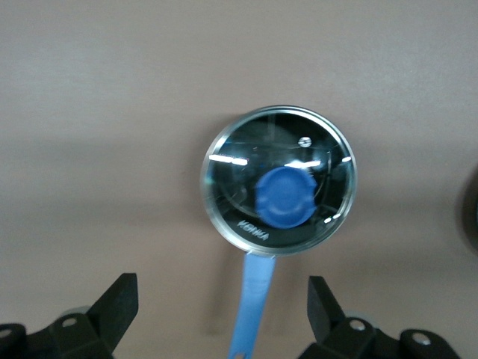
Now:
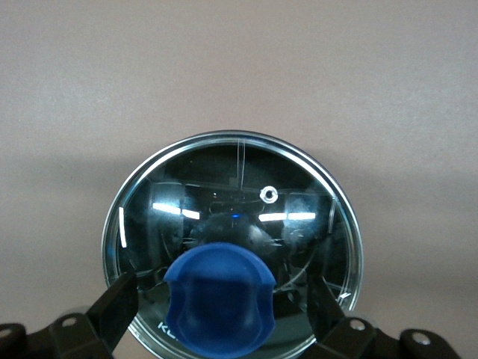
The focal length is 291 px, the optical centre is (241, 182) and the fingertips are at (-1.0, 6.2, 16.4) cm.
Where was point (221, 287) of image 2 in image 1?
[287, 190]
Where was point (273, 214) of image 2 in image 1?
[306, 154]
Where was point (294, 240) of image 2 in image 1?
[319, 168]
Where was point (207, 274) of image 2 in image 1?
[280, 182]
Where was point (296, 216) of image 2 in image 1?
[319, 155]
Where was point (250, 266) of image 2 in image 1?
[302, 178]
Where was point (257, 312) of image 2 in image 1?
[304, 202]
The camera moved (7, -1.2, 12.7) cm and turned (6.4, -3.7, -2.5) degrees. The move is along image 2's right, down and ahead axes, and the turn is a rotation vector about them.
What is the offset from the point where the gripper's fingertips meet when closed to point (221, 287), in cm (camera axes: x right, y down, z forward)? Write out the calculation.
Same point in image 1: (287, 190)
Lens distortion: small
Corrected for the turn = (287, 190) rotated by (-6.4, 3.7, 2.5) degrees = (306, 226)
Shift in x = 306 - 221 = 85 px
Pixels from centre = 306 - 241 = 65 px
Depth = (focal length * move right - pixels from centre * move ahead) / shift = (291 * 7 - 65 * 12.7) / 85 = (2037 - 825.5) / 85 = 1211.5 / 85 = 14.3 cm
Right of the camera = (x - centre x) * depth / focal length = (221 - 241) * 14.3 / 291 = -1.0 cm
Down from the camera = (y - centre y) * depth / focal length = (287 - 182) * 14.3 / 291 = 5.2 cm
From the fingertips = (right, down, depth) - fingertips = (-1.0, 5.2, 14.3) - (-1.0, 6.2, 16.4) = (0.0, -1.0, -2.1) cm
Between the fingers? maybe
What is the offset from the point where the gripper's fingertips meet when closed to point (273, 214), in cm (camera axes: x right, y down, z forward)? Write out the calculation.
Same point in image 1: (306, 154)
Lens distortion: small
Corrected for the turn = (306, 154) rotated by (-6.4, 3.7, 2.5) degrees = (326, 190)
Shift in x = 326 - 273 = 53 px
Pixels from centre = 326 - 241 = 85 px
Depth = (focal length * move right - pixels from centre * move ahead) / shift = (291 * 7 - 85 * 12.7) / 53 = (2037 - 1079.5) / 53 = 957.5 / 53 = 18.1 cm
Right of the camera = (x - centre x) * depth / focal length = (273 - 241) * 18.1 / 291 = 2.0 cm
Down from the camera = (y - centre y) * depth / focal length = (214 - 182) * 18.1 / 291 = 2.0 cm
From the fingertips = (right, down, depth) - fingertips = (2.0, 2.0, 18.1) - (-1.0, 6.2, 16.4) = (3.0, -4.2, 1.7) cm
Between the fingers? no
